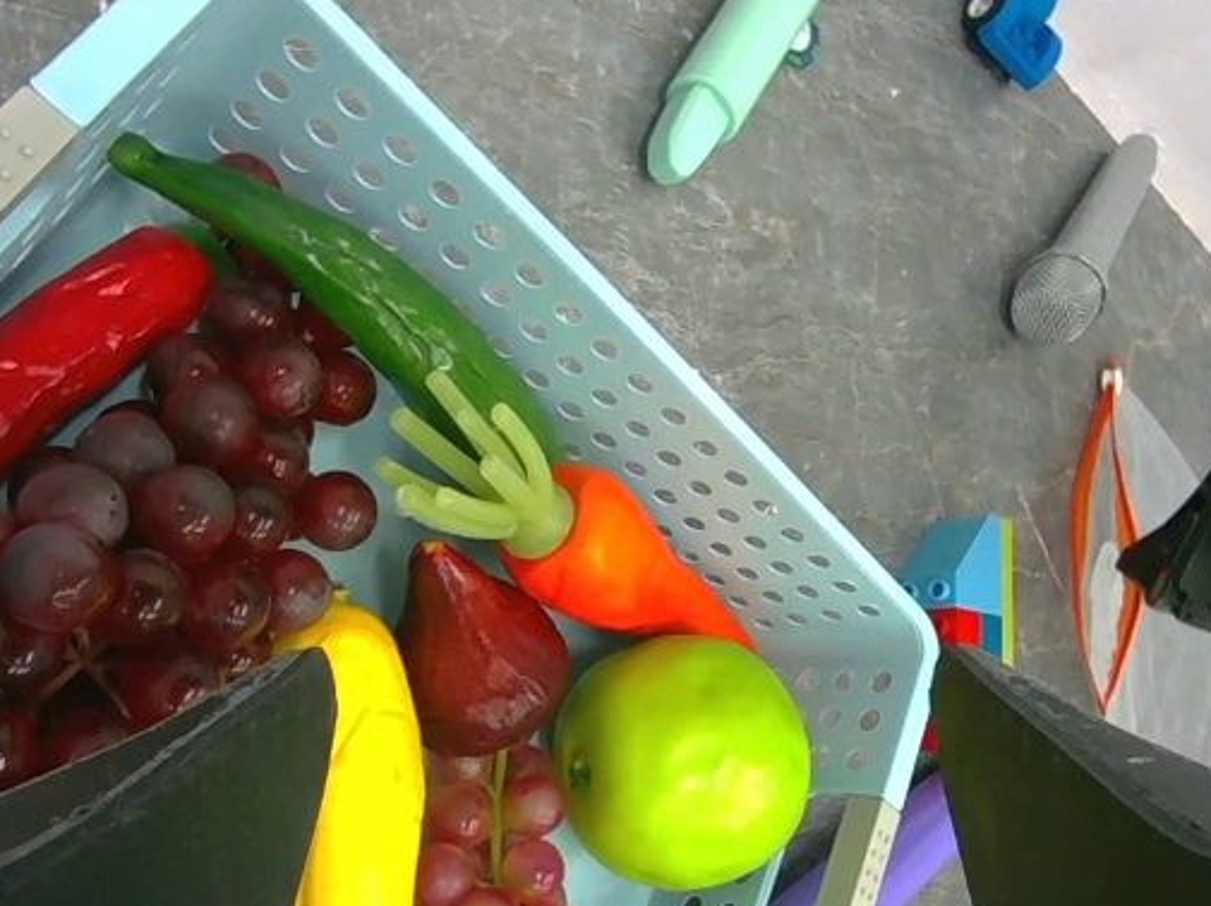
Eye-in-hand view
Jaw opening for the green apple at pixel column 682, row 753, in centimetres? 7.3 cm
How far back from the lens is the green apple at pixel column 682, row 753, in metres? 0.292 m
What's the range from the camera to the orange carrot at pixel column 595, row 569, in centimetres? 28.7 cm
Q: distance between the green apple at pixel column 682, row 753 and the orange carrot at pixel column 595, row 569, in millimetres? 58 mm
